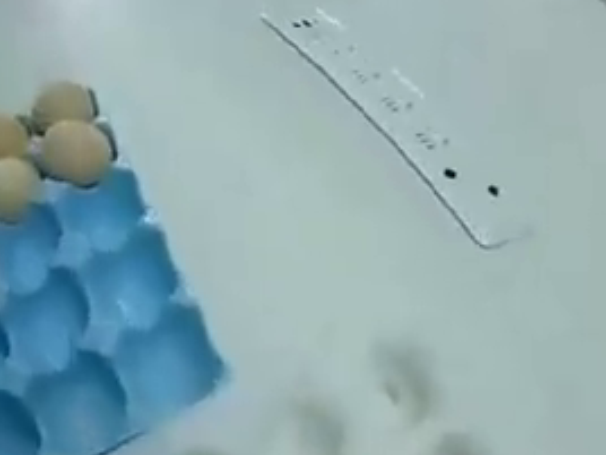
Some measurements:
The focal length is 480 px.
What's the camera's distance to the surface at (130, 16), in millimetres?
425
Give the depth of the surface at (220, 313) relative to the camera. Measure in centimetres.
25.2
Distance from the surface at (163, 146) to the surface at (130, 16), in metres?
0.204
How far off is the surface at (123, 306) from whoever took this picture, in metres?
0.222
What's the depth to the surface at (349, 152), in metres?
0.331
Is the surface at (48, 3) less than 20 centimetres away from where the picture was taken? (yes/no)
No.
